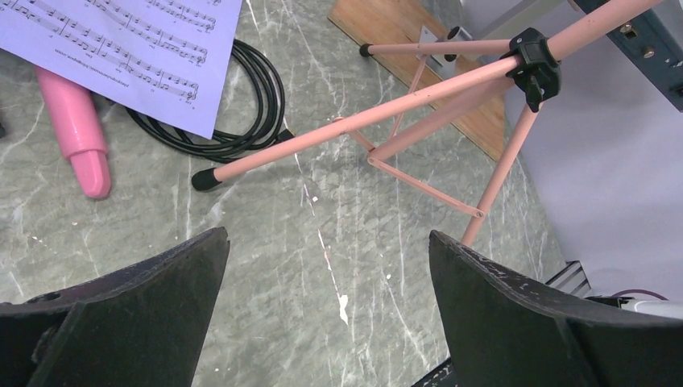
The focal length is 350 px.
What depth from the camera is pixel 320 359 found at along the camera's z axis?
1.218 ft

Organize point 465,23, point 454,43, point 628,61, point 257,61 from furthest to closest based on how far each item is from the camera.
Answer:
point 465,23 > point 628,61 > point 257,61 > point 454,43

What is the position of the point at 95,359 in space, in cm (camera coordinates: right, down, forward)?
(-5.0, 3.3, 7.0)

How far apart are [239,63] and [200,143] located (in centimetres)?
12.4

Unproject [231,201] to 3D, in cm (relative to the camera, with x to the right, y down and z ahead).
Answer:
(-11.5, 0.6, 36.7)

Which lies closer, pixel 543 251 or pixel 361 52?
pixel 361 52

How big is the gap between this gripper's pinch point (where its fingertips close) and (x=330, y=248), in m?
0.274

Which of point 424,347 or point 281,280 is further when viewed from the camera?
point 424,347

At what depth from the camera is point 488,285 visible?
88 millimetres

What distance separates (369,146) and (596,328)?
1.417 feet

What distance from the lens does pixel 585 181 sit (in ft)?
2.503

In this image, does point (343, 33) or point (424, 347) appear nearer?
point (424, 347)

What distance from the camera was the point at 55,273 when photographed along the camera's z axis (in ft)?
0.879

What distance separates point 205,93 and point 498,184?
1.047 feet

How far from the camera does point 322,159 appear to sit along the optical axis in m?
0.454

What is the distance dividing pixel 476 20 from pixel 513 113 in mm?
258

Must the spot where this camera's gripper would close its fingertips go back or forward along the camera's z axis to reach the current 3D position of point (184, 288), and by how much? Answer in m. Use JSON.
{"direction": "back", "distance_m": 0.041}

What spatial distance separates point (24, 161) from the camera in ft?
0.910

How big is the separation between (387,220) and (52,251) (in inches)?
14.31

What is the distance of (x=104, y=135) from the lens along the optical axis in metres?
0.316

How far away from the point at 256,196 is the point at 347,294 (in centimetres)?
15.8

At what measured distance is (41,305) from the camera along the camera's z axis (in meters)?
0.069

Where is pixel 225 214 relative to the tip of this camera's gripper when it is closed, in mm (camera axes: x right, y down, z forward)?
(-113, 2, 210)

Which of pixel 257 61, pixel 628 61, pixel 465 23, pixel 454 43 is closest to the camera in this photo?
pixel 454 43

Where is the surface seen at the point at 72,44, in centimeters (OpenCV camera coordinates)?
(-22.1, -12.4, 28.4)

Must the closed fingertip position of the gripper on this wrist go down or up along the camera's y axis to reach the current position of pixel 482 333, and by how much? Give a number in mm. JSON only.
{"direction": "down", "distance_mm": 19}

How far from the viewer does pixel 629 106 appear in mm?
686
